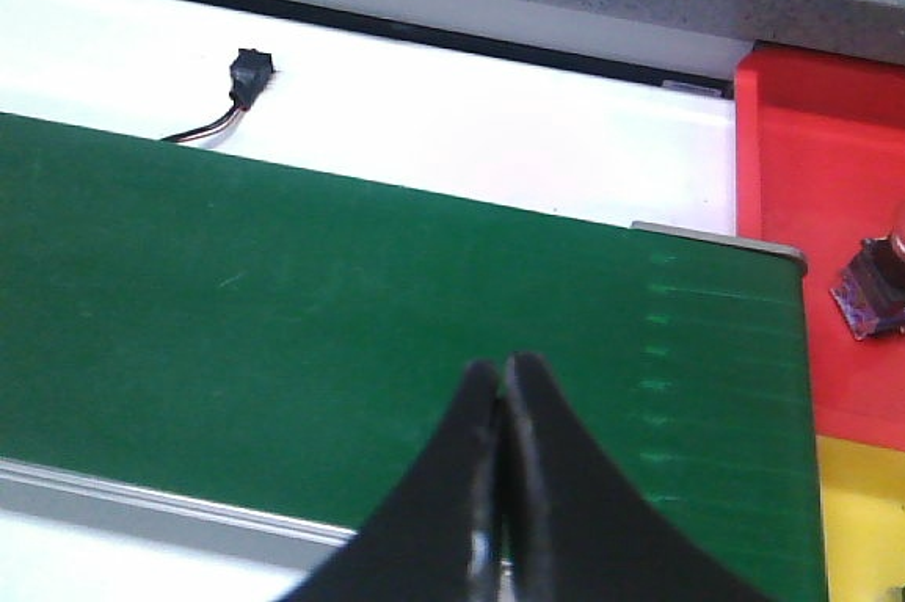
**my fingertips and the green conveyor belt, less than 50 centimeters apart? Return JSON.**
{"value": true}

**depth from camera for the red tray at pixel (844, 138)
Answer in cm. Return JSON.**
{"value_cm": 48.4}

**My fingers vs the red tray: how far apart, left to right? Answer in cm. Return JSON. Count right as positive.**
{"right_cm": 21.6}

